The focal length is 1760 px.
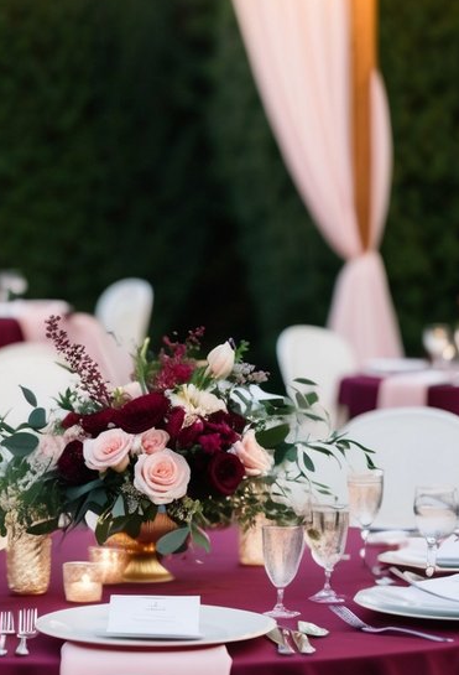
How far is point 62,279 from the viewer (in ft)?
36.9

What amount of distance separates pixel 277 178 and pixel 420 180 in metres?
1.28

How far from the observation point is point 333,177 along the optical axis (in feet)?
29.0

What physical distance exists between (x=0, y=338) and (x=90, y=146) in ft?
9.46

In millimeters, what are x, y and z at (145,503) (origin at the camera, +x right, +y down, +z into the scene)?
(-144, 283, 3040)

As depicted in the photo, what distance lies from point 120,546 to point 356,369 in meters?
4.08

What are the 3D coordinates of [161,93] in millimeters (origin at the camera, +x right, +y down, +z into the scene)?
(-454, -1632, 11739)

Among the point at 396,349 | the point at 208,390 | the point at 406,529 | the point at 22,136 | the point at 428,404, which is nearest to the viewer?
the point at 208,390

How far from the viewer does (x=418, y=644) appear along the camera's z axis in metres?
2.75

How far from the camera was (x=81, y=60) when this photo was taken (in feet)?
36.3

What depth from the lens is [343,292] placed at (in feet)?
29.0

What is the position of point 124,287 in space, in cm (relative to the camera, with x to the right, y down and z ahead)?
(-58, -27, 978)

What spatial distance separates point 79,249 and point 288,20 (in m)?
3.02

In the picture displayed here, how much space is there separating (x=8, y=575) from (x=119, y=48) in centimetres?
848

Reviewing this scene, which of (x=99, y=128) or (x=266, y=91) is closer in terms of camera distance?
(x=266, y=91)

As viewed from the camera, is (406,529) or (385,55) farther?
(385,55)

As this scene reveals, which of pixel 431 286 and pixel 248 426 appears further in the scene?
pixel 431 286

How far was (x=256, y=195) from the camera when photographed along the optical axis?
1099cm

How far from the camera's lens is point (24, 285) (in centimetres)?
939

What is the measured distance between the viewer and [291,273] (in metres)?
10.6

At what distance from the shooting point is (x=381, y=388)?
21.2 ft

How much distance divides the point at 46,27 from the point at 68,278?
5.25 ft

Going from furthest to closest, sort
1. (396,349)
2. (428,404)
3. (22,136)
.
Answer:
(22,136) > (396,349) > (428,404)
